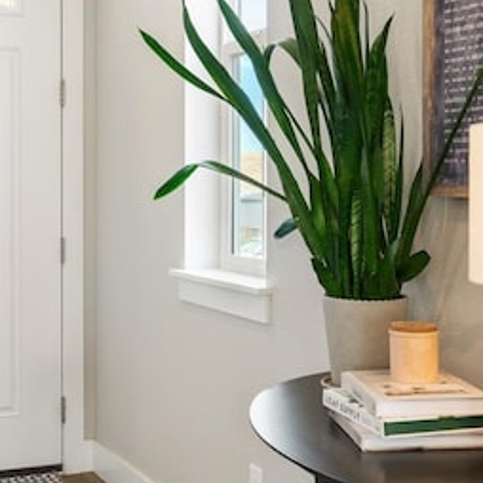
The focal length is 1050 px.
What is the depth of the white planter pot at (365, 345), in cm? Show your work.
Edges: (339, 298), (339, 383)
Real size ≈ 15.2 cm
Size in pixels = 383 - 298 = 85 px
Depth = focal length × real size / size in pixels = 1050 × 15.2 / 85 = 187.8 cm
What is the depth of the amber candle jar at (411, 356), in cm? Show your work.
Edges: (413, 320), (413, 384)
Real size ≈ 9.9 cm
Size in pixels = 384 - 320 = 64 px
Depth = focal length × real size / size in pixels = 1050 × 9.9 / 64 = 162.4 cm
